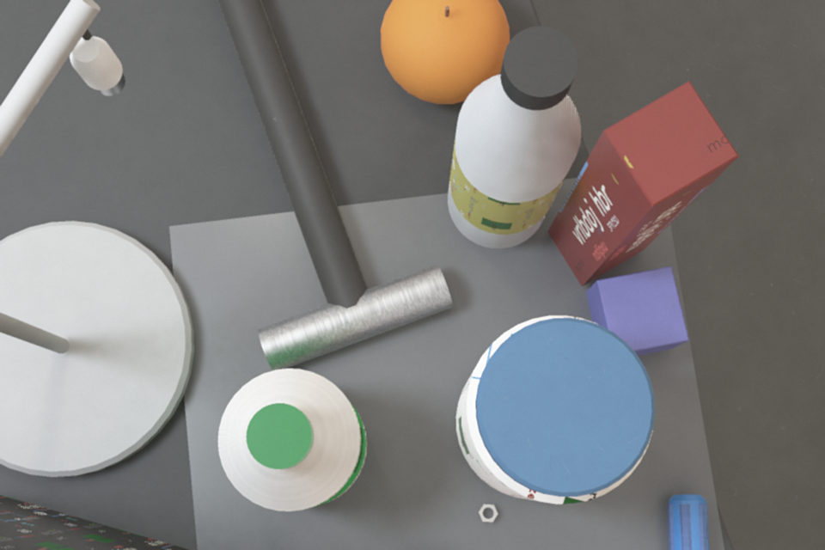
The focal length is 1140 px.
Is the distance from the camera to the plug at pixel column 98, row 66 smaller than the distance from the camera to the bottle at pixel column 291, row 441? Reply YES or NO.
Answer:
YES
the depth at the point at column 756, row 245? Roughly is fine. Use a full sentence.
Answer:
The point at column 756, row 245 has a depth from the camera of 1.58 m.
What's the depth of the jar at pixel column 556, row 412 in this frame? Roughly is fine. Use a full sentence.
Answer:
The distance from the camera to the jar at pixel column 556, row 412 is 0.51 m.
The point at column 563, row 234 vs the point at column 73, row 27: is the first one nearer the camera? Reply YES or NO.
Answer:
NO
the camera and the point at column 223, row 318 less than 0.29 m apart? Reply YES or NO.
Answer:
NO
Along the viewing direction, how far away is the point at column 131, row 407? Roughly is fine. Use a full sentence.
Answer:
The point at column 131, row 407 lies at roughly 0.65 m from the camera.
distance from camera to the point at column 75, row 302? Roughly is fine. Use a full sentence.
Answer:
The point at column 75, row 302 lies at roughly 0.66 m from the camera.
